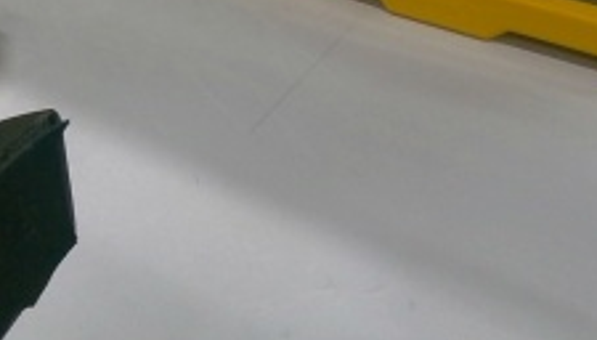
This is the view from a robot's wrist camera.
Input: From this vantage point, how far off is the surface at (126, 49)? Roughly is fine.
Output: 24 cm.
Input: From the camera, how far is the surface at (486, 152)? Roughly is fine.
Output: 21 cm.
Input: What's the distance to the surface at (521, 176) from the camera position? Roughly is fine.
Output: 20 cm.
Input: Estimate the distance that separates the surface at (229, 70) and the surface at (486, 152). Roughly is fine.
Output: 11 cm.
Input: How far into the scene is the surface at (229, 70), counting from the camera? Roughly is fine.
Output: 24 cm.
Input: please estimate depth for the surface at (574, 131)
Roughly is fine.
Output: 22 cm.
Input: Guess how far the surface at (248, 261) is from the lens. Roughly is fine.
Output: 17 cm.
